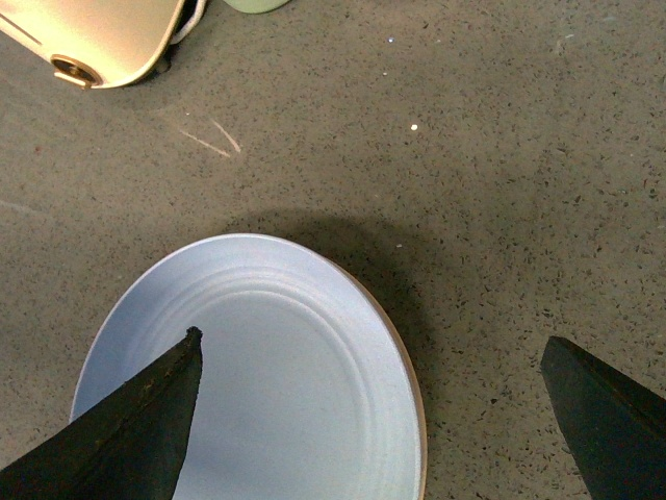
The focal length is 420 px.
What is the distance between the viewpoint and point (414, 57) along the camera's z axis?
0.281m

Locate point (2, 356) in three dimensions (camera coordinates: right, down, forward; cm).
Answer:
(-28.6, 8.8, 35.4)

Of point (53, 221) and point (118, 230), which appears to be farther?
point (53, 221)

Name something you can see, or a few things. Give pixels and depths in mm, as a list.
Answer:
- blue plate (270,375): 244 mm

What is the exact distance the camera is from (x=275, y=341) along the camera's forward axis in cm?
24.8

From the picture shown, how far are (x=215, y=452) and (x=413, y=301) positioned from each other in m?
0.148

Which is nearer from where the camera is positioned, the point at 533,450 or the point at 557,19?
the point at 533,450

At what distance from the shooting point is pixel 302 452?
22.6 centimetres

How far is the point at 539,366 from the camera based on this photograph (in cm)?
20.4

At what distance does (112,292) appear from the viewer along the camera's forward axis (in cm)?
32.5

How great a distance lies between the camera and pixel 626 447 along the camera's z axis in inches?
2.98

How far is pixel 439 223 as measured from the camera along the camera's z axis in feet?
0.800

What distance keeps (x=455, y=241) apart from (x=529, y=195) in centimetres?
4.7

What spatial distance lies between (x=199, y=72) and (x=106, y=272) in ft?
0.619

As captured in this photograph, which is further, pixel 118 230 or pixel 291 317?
pixel 118 230

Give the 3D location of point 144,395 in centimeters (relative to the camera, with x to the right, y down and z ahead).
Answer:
(-3.5, 2.6, 7.6)

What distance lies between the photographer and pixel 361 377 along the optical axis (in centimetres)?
22.1

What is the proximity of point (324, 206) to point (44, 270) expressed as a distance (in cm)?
26.9
